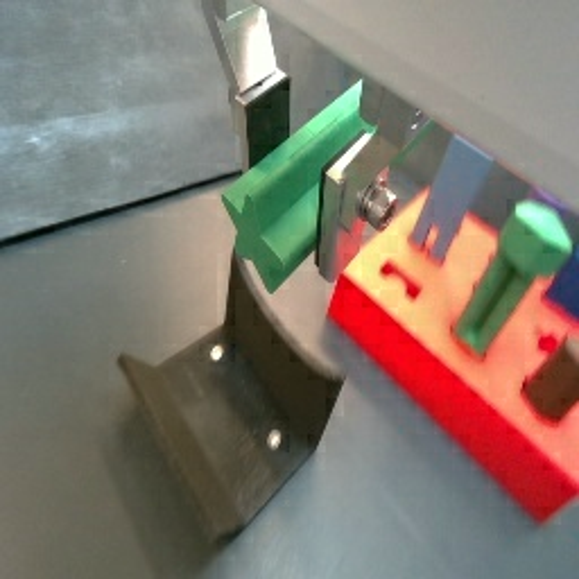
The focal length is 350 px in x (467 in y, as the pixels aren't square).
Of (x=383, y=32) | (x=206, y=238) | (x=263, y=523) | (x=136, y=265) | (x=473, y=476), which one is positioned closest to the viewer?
(x=383, y=32)

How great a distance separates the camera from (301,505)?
0.258 m

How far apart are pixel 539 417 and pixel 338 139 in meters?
0.267

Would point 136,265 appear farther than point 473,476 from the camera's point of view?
Yes

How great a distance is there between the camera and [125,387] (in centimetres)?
28.0

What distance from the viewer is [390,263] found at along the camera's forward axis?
0.370 metres

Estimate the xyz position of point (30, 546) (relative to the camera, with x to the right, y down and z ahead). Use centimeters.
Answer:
(-15.1, 11.5, 20.9)

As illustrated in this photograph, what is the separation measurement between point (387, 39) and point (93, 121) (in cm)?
39.7

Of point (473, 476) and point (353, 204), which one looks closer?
point (353, 204)

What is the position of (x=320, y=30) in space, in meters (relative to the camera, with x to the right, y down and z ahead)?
(0.009, -0.045, 0.082)

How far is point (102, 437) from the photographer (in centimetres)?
25.4

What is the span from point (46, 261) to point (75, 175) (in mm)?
78

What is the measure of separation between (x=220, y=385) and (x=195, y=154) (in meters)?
0.255

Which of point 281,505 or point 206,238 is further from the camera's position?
point 206,238

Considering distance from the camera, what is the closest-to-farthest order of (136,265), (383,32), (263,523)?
(383,32) < (263,523) < (136,265)

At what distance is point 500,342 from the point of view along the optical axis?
0.334 metres

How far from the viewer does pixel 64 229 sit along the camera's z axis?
1.186ft

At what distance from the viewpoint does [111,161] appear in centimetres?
38.9

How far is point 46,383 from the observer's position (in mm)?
267

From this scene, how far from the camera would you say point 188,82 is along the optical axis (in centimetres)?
45.5

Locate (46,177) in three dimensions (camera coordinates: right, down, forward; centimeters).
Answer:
(-23.7, -8.4, 35.0)

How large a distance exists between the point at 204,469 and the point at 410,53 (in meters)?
0.228

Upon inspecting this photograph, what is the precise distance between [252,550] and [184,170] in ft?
1.097
